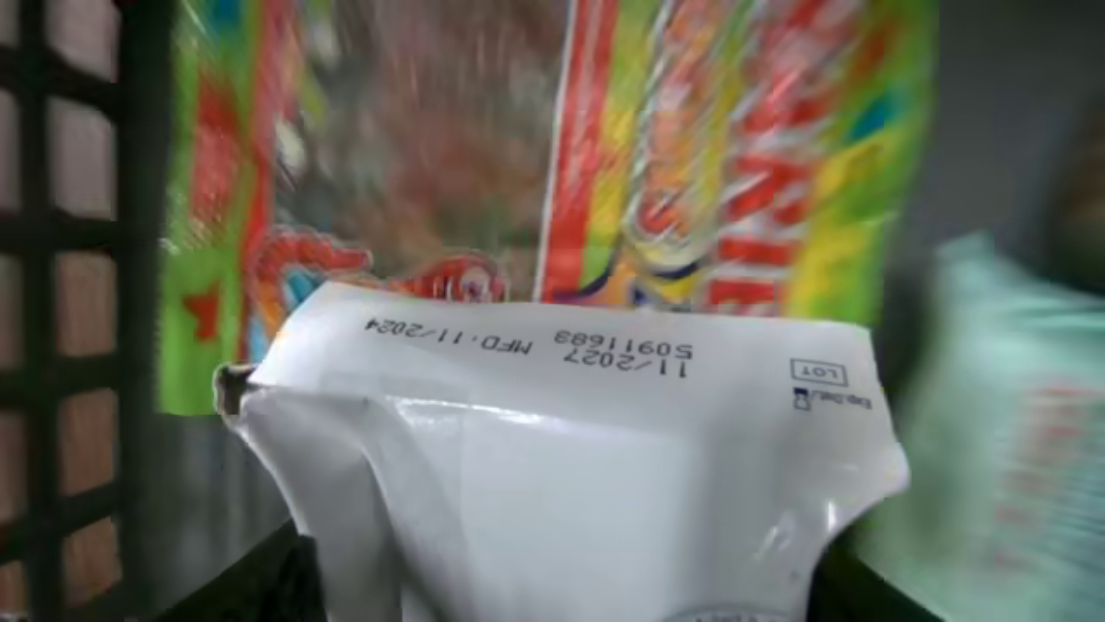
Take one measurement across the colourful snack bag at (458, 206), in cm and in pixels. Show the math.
Actual size ≈ 18.0 cm
Edge pixels: (170, 206), (896, 206)
Apparent size = 896 − 170 = 726 px
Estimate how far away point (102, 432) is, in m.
0.140
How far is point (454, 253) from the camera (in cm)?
12.6
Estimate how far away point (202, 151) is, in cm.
13.7
